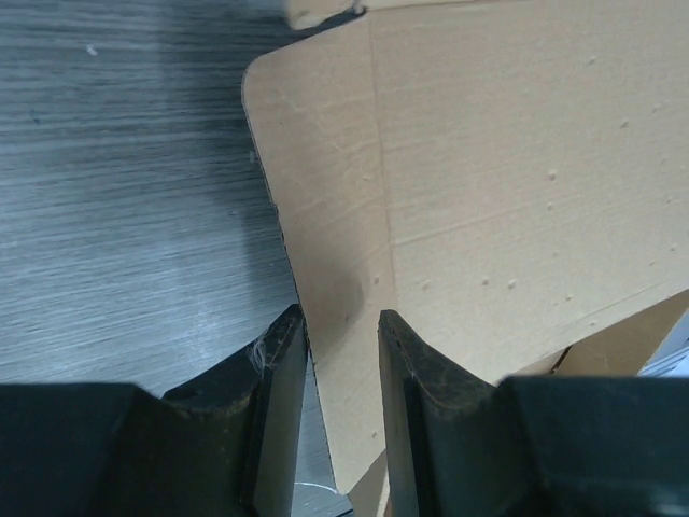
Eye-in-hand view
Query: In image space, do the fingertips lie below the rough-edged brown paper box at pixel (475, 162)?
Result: yes
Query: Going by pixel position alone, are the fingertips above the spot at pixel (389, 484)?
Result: yes
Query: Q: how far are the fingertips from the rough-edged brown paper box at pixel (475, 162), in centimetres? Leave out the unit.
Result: 8.2
